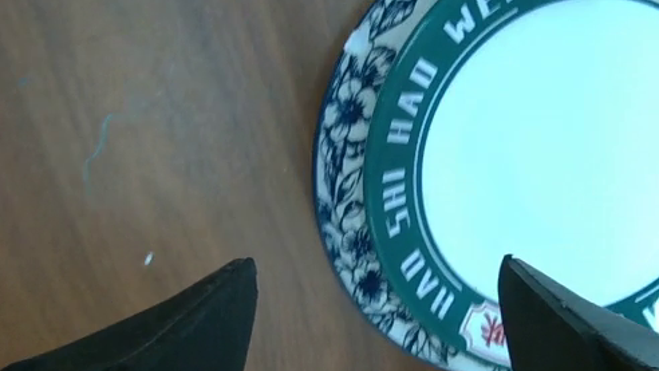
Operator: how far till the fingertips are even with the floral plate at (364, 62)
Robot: 3.7 in
